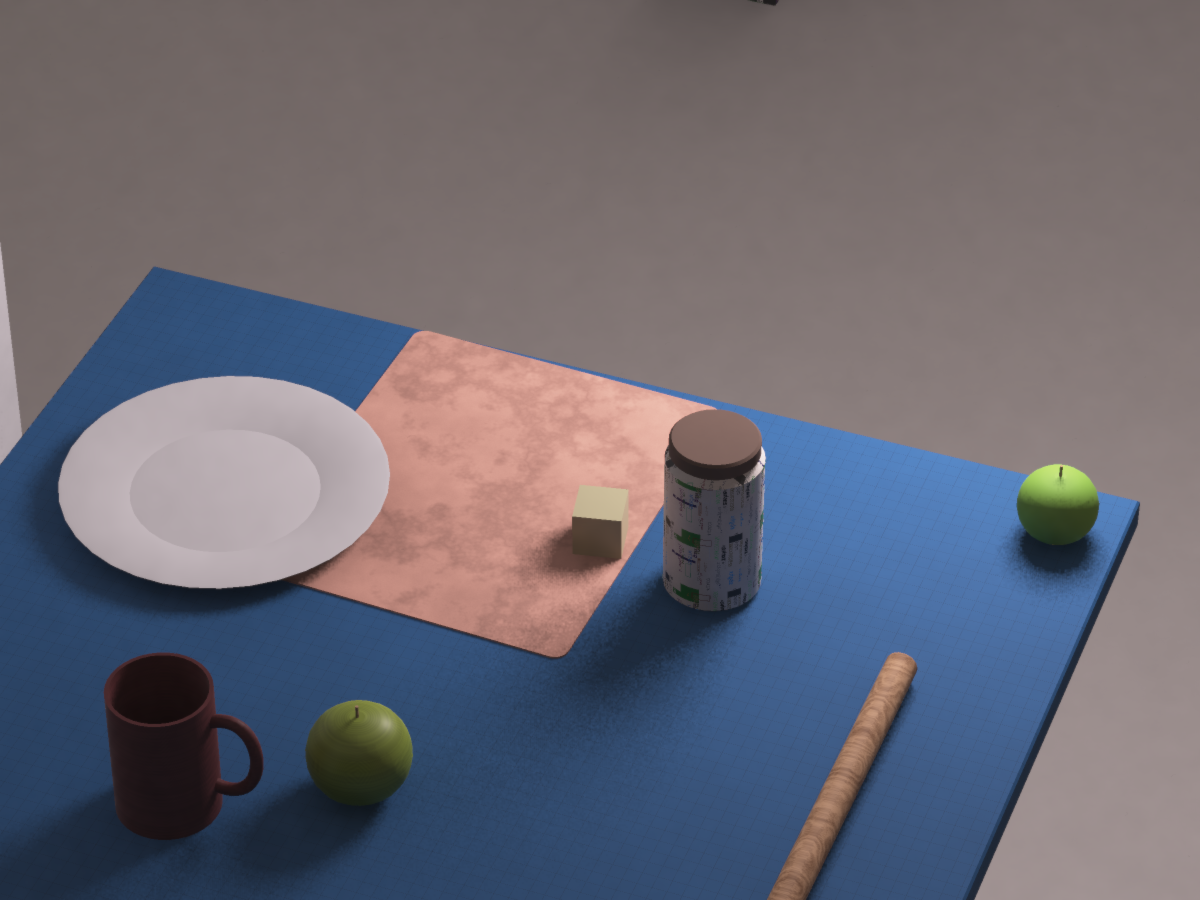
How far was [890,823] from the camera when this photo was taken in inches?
118.42

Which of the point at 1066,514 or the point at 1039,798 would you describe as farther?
the point at 1039,798

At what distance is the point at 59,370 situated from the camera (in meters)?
4.700

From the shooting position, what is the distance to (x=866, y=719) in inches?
120.30

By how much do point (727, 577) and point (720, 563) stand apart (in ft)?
0.053

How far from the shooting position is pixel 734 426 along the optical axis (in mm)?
3127

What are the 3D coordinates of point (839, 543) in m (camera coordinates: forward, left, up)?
(3.248, -0.188, -0.073)

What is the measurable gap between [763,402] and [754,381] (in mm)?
39

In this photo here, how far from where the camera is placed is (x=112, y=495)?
3.277 metres

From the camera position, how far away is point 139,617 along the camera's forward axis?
3.180 m

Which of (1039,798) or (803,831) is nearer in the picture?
(803,831)

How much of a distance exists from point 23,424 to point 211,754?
5.610ft

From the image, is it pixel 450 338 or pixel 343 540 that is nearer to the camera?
pixel 343 540

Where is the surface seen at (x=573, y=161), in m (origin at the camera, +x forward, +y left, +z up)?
(5.015, 0.032, 0.349)

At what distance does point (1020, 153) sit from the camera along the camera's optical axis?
5028 millimetres

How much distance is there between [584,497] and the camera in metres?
3.228

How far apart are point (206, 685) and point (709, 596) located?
419 mm
